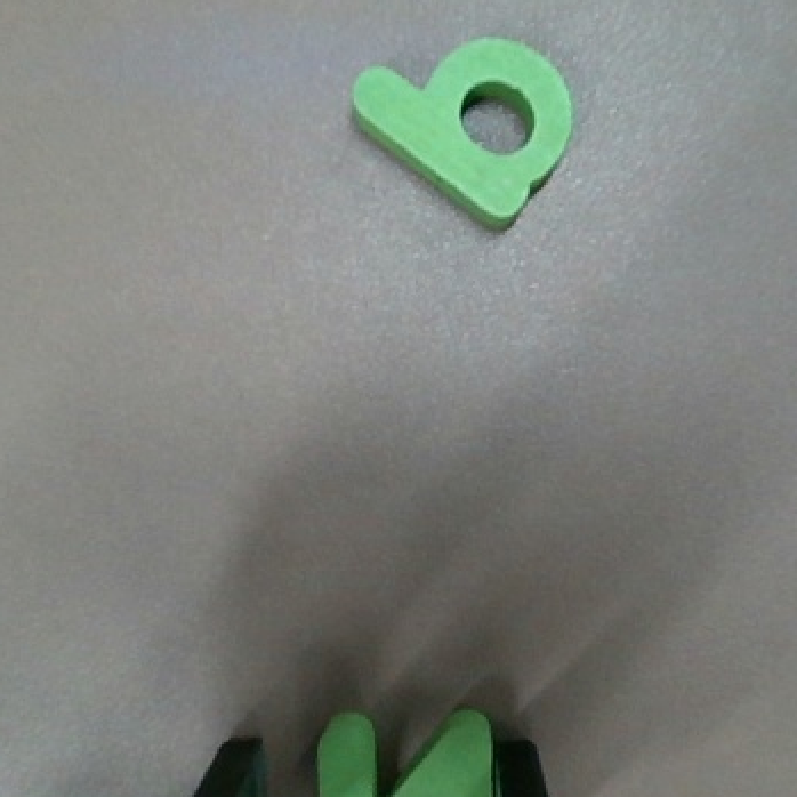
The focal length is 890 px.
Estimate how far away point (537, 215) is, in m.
0.144
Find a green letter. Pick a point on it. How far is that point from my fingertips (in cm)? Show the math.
Where the fingertips would meet: at (378, 786), depth ≈ 16.4 cm
Green letter: at (414, 119), depth ≈ 13.5 cm
Forward = object depth - fingertip depth = 13.5 - 16.4 = -2.9 cm
Right of the fingertips ≈ 0.7 cm
Down from the fingertips ≈ -11.3 cm
Distance = √(forward² + right² + down²) = √((-2.9)² + 0.7² + (-11.3)²) = 11.7 cm
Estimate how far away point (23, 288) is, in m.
0.145
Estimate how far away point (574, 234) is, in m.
0.144
